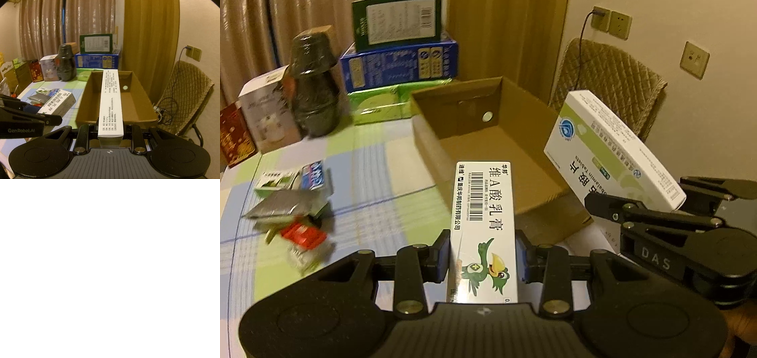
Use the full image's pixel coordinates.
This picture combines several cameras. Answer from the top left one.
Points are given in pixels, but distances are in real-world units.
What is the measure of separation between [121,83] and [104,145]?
452 mm

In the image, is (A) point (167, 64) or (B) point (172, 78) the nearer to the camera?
(B) point (172, 78)

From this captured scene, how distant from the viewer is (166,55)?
739mm

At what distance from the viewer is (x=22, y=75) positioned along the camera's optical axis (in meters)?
1.000

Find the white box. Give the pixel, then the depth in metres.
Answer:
(111, 103), 0.106 metres

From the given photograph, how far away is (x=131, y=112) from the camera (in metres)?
0.434

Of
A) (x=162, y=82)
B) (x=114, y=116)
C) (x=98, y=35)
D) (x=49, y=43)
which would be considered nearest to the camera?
(x=114, y=116)

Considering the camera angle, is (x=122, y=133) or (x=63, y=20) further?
(x=63, y=20)

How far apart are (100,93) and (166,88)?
604 mm

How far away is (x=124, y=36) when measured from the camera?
66.3 cm

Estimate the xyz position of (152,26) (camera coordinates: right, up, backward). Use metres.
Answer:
(0.331, 0.525, -0.605)

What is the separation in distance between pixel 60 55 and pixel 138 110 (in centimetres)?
54.1

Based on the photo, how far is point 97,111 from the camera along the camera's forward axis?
0.439 m

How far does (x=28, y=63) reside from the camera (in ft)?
3.733

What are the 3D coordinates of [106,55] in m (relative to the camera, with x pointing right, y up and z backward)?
(-0.016, 0.227, -0.549)

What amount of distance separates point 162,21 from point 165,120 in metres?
0.809

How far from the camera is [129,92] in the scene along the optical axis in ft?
1.829

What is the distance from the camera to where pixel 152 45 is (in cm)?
69.3
